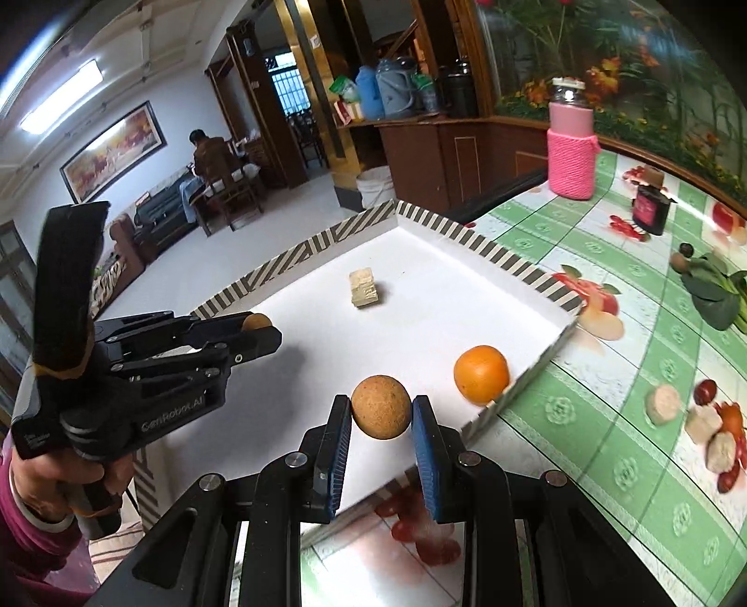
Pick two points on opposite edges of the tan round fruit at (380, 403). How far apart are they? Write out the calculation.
Real size ≈ 2.7 cm
Edge pixels: (374, 375), (389, 439)
Size in pixels = sqrt((389 - 374)^2 + (439 - 375)^2) = 66 px
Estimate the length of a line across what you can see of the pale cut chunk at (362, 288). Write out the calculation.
Real size ≈ 3.1 cm
Edge pixels: (357, 270), (367, 306)
Size in pixels = sqrt((367 - 357)^2 + (306 - 270)^2) = 37 px
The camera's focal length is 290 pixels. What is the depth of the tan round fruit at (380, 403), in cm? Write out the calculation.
Distance = focal length * real size / size in pixels = 290 * 2.7 / 66 = 11.9 cm
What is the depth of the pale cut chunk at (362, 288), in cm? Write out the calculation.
Distance = focal length * real size / size in pixels = 290 * 3.1 / 37 = 24.3 cm
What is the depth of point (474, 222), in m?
0.32
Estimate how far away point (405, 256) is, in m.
0.28
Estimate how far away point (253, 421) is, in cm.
19.3
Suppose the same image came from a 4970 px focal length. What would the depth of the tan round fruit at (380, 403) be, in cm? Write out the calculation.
Distance = focal length * real size / size in pixels = 4970 * 2.7 / 66 = 203.3 cm
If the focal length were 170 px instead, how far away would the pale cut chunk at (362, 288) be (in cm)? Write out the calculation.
Distance = focal length * real size / size in pixels = 170 * 3.1 / 37 = 14.2 cm
